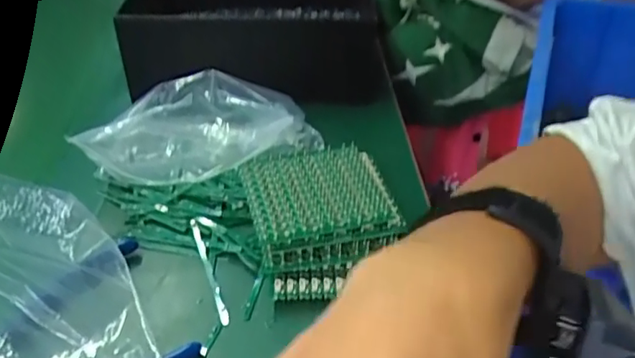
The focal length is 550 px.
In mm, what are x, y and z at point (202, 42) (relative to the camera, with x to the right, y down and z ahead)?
(-138, -165, 670)

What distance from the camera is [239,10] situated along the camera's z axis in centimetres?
96.0

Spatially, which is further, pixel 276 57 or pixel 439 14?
pixel 439 14

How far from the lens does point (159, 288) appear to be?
0.358 m

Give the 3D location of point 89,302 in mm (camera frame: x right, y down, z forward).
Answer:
(-131, 71, 320)

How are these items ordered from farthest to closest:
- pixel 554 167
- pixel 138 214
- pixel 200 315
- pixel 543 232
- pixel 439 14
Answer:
pixel 439 14 → pixel 138 214 → pixel 200 315 → pixel 554 167 → pixel 543 232

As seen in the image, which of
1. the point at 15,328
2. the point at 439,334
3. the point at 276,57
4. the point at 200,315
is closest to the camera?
the point at 439,334

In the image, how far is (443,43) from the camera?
1058 mm

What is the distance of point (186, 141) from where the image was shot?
43.4 centimetres

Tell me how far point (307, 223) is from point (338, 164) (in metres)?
0.065

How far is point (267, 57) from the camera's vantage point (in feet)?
2.107

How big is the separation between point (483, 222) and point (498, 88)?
99.3 centimetres

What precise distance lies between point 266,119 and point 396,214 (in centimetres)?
12.6

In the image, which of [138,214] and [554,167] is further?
[138,214]

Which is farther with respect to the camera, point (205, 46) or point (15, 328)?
point (205, 46)

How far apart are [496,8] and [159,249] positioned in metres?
1.113

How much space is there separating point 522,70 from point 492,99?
0.286 ft

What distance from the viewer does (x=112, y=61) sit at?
513 mm

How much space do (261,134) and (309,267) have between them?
0.120 metres

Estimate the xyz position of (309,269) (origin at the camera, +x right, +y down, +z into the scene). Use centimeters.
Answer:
(-0.5, 5.7, 34.8)

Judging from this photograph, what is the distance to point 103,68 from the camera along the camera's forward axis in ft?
1.717

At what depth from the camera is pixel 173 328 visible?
13.09 inches

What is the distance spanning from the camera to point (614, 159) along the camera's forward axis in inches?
11.19
